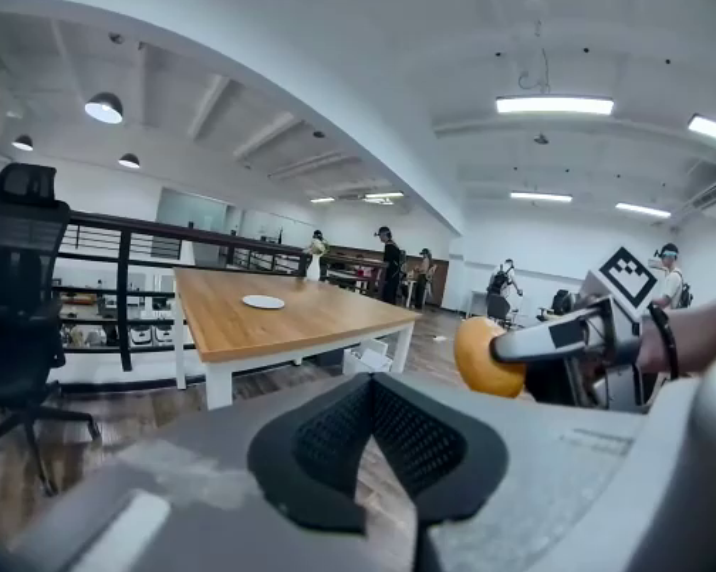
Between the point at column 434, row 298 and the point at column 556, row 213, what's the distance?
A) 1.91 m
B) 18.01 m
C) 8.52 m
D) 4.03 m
D
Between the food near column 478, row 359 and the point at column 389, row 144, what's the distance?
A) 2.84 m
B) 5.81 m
A
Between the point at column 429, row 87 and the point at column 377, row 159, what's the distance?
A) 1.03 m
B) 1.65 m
B
